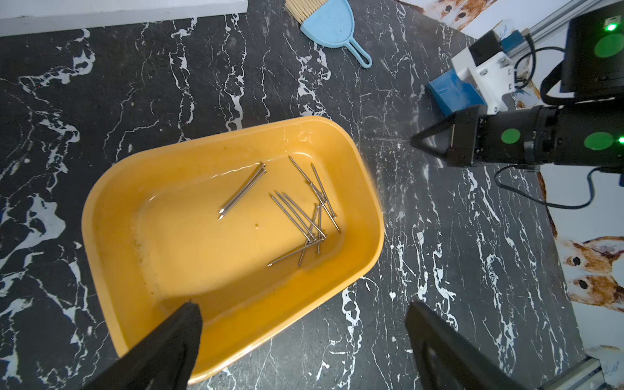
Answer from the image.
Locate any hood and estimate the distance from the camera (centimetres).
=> I can't tell, because I don't see any hood.
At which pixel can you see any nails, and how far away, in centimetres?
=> (x=310, y=245), 26 centimetres
